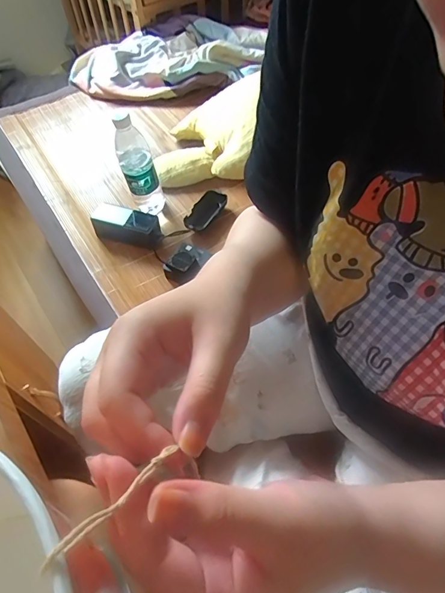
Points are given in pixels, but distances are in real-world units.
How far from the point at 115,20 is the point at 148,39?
27.1 centimetres

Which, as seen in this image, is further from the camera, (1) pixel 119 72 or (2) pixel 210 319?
(1) pixel 119 72

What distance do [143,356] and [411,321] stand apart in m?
0.211

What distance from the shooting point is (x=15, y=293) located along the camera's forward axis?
1.218 meters

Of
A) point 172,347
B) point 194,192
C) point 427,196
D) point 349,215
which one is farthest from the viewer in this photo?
point 194,192

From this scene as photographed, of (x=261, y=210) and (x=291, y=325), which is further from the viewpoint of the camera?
(x=291, y=325)

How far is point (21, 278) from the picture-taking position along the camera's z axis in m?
1.245

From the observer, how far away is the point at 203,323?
8.62 inches

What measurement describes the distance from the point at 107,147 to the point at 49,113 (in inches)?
6.68

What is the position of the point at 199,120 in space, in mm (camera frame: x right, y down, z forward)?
(-51, -399, 935)

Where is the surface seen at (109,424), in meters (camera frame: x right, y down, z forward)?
(-0.053, 0.060, 0.193)

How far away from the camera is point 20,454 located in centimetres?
42.3

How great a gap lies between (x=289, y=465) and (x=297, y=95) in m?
0.405

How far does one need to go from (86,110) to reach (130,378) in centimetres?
107.0

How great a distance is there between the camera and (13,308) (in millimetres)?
1208

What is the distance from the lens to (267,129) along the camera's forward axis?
13.12 inches

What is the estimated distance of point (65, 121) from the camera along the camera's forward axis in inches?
41.39

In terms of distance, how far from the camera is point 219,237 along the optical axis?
2.707ft

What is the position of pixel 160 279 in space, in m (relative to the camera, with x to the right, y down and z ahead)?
(-0.117, -0.033, 0.783)

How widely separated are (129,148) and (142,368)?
26.23 inches

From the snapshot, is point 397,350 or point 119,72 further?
point 119,72

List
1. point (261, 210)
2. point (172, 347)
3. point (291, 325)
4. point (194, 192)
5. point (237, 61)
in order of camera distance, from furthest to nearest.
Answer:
1. point (237, 61)
2. point (194, 192)
3. point (291, 325)
4. point (261, 210)
5. point (172, 347)

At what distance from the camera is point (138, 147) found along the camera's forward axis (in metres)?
0.783
